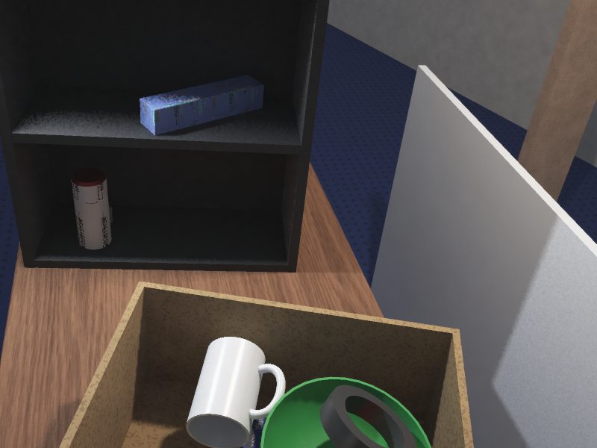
Input: The mug at (230,393) — depth?
Output: About 73.4 cm from the camera.
Input: what depth is pixel (130,157) at
Output: About 116.2 cm from the camera.
Input: Does pixel (101,148) lie beyond 300 cm of the camera?
Output: no
